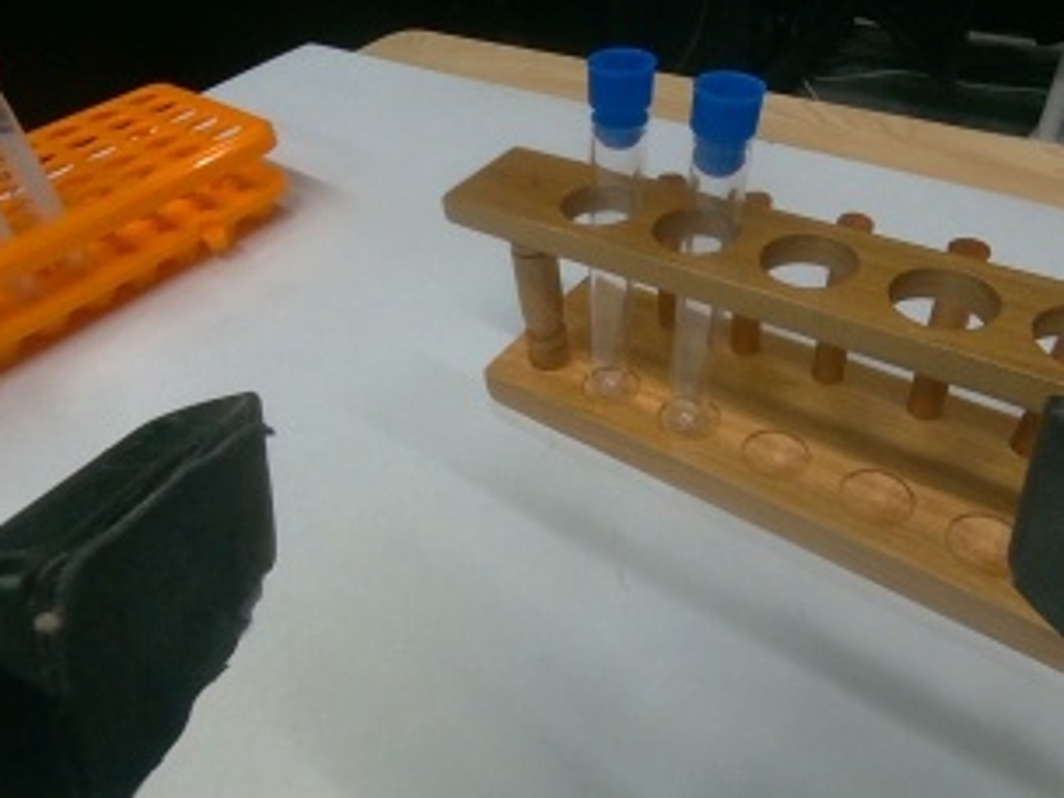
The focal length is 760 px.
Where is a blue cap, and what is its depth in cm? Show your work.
Position in the image: (621, 64)
Edge pixels: (623, 47), (623, 131)
Size in pixels = 131 - 47 = 84 px
Real size: about 2.1 cm
Depth = focal length * real size / size in pixels = 760 * 2.1 / 84 = 19.0 cm
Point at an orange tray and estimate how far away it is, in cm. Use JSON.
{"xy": [162, 176], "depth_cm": 34.8}
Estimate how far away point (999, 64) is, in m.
1.816
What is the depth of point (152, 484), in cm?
6.6
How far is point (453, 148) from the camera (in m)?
0.437
